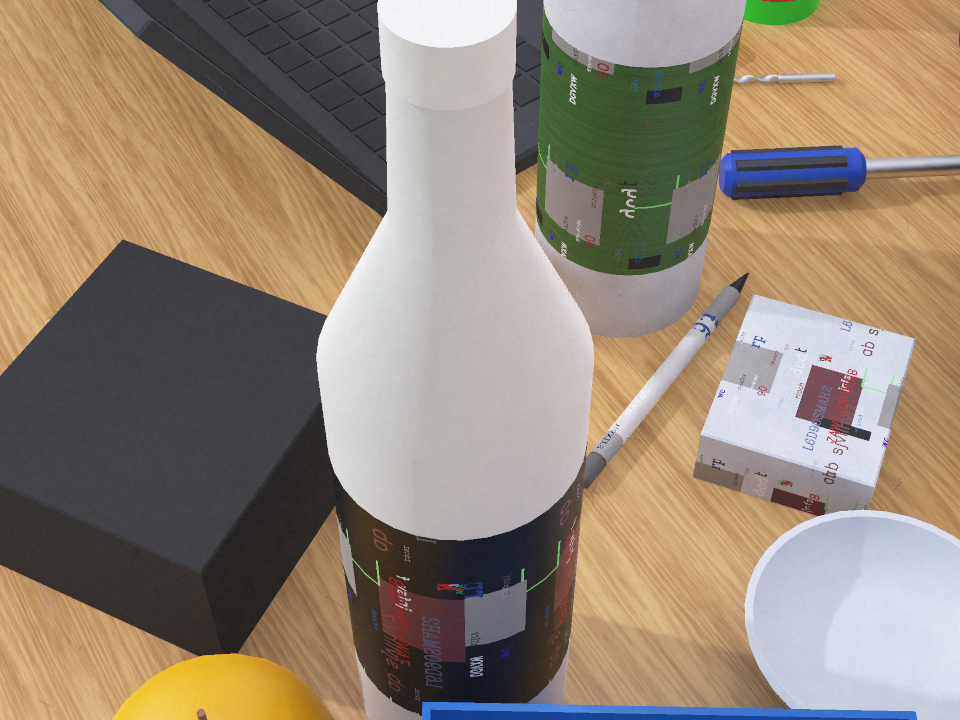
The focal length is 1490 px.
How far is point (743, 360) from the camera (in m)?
0.609
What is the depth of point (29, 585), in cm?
57.6
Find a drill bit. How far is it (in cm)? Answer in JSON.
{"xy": [788, 78], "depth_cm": 76.4}
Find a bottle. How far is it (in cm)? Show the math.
Location: (455, 391)
Edges: (317, 360), (593, 360)
Apparent size = 593 - 317 = 276 px
Actual size: about 7.4 cm
Depth = focal length * actual size / apparent size = 1490 * 7.4 / 276 = 39.9 cm
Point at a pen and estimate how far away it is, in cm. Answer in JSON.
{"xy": [661, 381], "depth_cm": 63.0}
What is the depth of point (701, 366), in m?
0.646
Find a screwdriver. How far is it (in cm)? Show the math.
Location: (818, 171)
Edges: (838, 145), (840, 194)
Apparent size = sqrt((840 - 838)^2 + (194 - 145)^2) = 49 px
Actual size: about 2.3 cm
Depth = focal length * actual size / apparent size = 1490 * 2.3 / 49 = 69.9 cm
